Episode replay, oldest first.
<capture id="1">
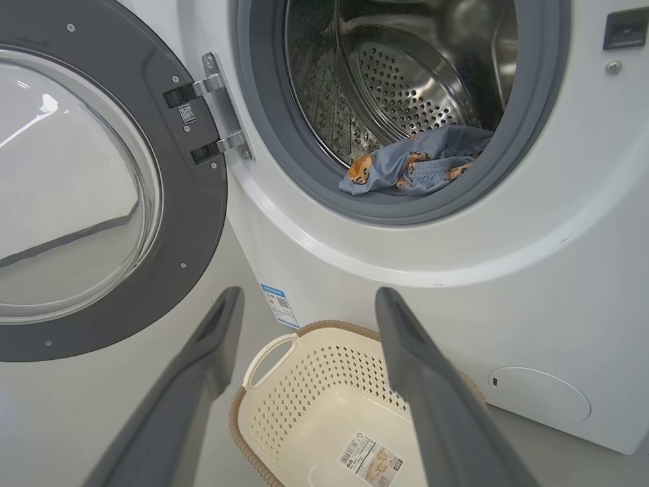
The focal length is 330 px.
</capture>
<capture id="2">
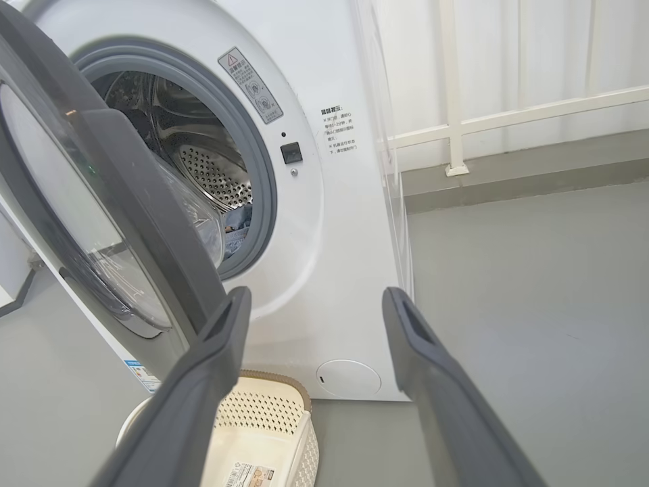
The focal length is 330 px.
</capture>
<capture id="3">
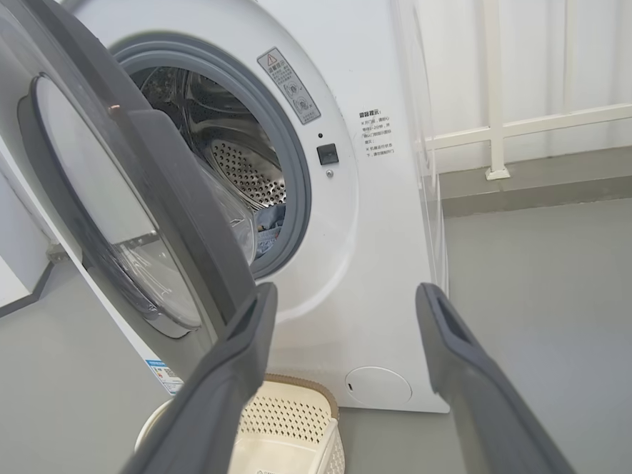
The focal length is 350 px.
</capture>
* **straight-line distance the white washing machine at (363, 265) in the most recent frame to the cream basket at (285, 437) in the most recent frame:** 13.6 inches
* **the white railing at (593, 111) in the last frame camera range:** 36.2 inches
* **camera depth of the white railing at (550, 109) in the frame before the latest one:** 38.7 inches
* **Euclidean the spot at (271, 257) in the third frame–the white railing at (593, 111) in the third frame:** 40.3 inches
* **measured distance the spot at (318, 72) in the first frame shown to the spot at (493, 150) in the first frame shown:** 15.4 inches
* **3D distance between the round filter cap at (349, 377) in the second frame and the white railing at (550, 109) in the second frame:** 38.8 inches
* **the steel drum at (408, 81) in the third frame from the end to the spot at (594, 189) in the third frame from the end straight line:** 15.6 inches
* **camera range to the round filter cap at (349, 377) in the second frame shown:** 20.1 inches
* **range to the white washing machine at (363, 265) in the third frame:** 16.3 inches
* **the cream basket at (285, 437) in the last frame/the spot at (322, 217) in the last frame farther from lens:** the cream basket at (285, 437) in the last frame
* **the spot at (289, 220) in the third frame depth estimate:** 17.1 inches
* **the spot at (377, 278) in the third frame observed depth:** 16.4 inches
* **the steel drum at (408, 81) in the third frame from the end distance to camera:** 22.2 inches
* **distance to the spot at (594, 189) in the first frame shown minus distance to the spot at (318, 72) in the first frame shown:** -12.4 inches
